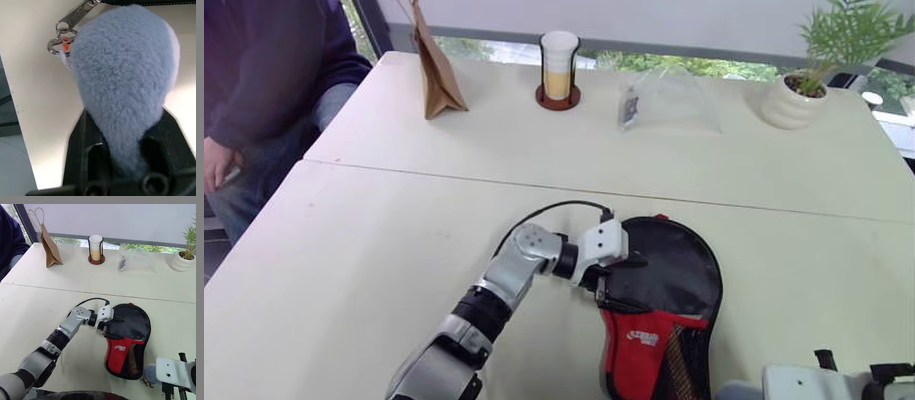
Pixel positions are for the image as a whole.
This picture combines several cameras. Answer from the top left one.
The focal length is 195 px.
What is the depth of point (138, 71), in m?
0.06
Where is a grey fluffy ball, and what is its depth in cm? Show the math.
Position in the image: (124, 65)
Edges: (74, 72), (164, 100)
Apparent size = sqrt((164 - 74)^2 + (100 - 72)^2) = 94 px
Real size: about 3.2 cm
Distance from the camera = focal length * real size / apparent size = 195 * 3.2 / 94 = 6.6 cm
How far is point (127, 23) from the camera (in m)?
0.07
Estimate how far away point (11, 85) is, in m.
0.15
